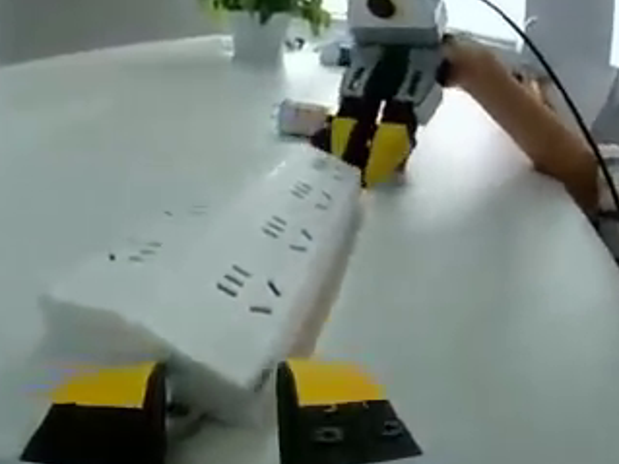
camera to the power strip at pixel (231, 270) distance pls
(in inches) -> 6.1 in.
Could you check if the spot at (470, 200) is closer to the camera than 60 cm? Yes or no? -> Yes.
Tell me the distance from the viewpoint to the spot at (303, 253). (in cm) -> 18.2 cm.
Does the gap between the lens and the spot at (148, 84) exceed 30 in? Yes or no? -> No.
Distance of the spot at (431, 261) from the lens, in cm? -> 23.0 cm.
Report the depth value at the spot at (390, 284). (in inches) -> 8.1 in.
